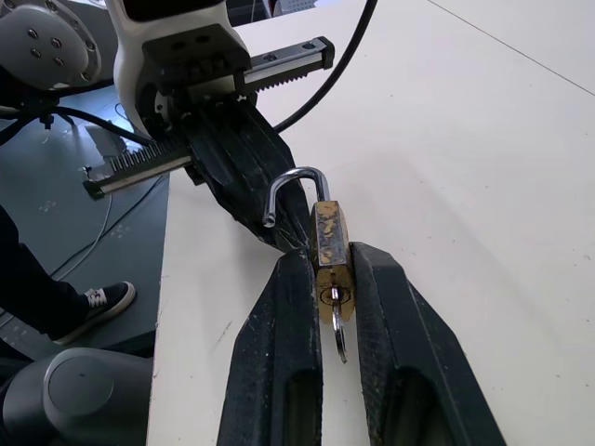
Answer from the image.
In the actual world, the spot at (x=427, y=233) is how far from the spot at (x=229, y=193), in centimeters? Best guess: 15.5 cm.
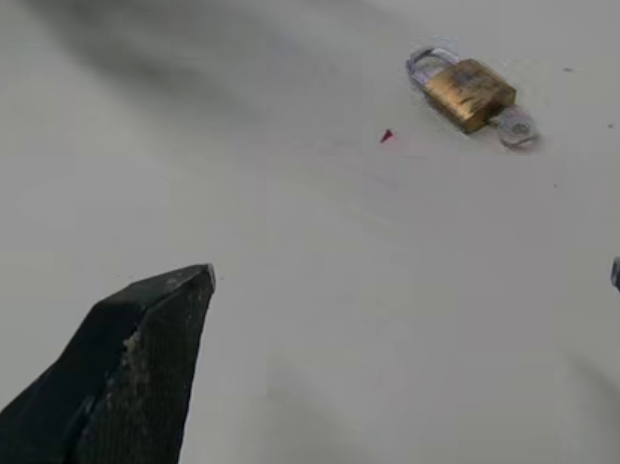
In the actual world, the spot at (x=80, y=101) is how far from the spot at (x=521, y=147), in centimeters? Best guess: 16.4 cm.
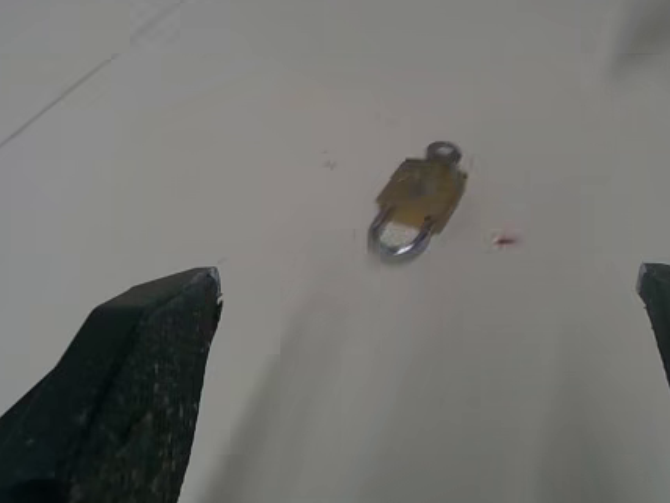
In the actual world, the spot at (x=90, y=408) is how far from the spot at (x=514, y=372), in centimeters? Best guess: 11.5 cm.
